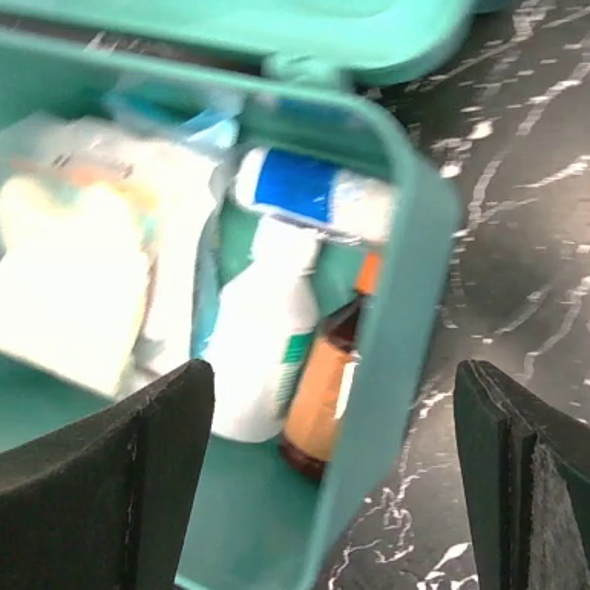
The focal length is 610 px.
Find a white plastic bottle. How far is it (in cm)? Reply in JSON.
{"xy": [261, 340], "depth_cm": 26.6}
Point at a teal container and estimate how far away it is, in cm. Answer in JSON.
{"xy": [336, 8], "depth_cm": 18.7}
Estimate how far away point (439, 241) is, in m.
0.23
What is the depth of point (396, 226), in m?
0.16
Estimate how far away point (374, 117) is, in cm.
15.7
